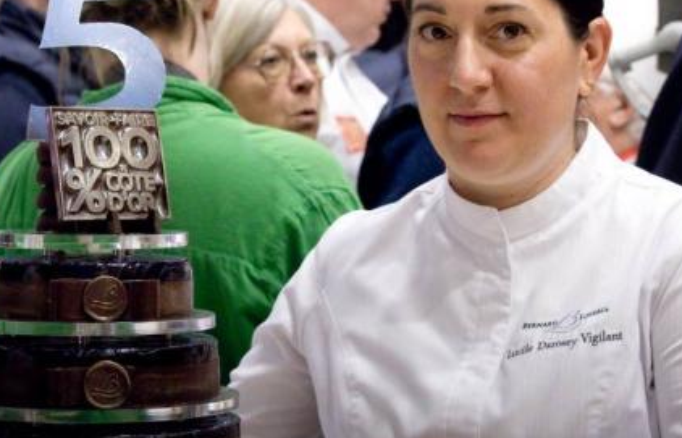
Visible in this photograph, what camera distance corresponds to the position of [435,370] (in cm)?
198

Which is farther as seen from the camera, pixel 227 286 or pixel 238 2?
pixel 238 2

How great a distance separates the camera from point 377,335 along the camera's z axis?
2.04m

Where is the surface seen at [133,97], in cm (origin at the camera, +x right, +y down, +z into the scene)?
(-23, -14, 187)

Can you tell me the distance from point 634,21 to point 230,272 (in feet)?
4.61

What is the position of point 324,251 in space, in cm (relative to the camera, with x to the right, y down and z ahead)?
(-2, 4, 216)

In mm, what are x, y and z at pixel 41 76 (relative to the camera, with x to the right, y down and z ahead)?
(-824, -391, 4542)

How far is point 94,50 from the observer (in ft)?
8.41

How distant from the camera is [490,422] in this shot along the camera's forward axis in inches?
75.4

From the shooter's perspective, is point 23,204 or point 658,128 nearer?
point 23,204

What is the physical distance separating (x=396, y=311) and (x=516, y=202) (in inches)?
7.8

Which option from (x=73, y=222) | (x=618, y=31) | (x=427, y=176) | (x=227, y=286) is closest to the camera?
(x=73, y=222)

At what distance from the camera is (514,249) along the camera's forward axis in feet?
6.52

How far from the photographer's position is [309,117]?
388 centimetres

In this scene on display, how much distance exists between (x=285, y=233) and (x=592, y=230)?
1.85 feet

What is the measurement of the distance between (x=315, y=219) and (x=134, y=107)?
2.05 ft

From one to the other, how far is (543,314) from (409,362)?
17cm

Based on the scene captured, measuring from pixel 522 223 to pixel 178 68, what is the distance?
2.36 ft

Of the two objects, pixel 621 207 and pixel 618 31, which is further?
pixel 618 31

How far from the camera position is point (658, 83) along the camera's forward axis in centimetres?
348

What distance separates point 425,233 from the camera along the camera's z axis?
6.81 ft

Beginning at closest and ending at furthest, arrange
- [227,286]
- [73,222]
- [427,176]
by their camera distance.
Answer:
[73,222], [227,286], [427,176]

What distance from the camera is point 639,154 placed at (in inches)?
122
